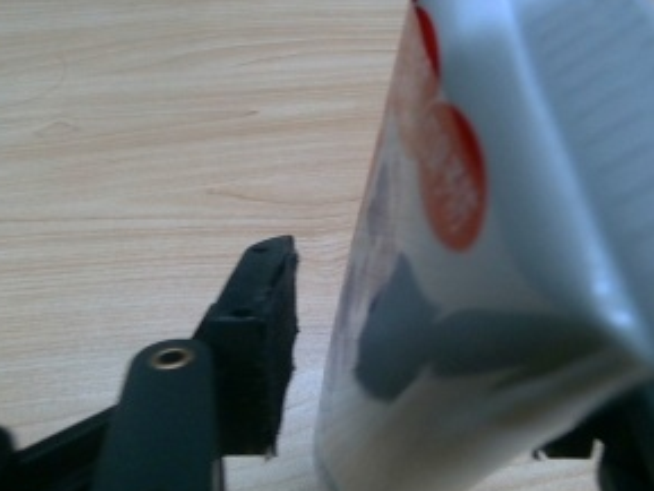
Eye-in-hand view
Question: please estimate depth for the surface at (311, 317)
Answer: 192 mm

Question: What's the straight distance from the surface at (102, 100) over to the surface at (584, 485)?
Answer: 286 mm

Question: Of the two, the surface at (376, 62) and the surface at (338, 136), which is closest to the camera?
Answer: The surface at (338, 136)

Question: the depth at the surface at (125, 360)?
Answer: 180 mm

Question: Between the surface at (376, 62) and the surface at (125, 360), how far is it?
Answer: 221 mm

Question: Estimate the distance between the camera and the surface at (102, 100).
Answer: 274 mm

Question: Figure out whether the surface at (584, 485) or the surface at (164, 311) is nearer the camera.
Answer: The surface at (584, 485)

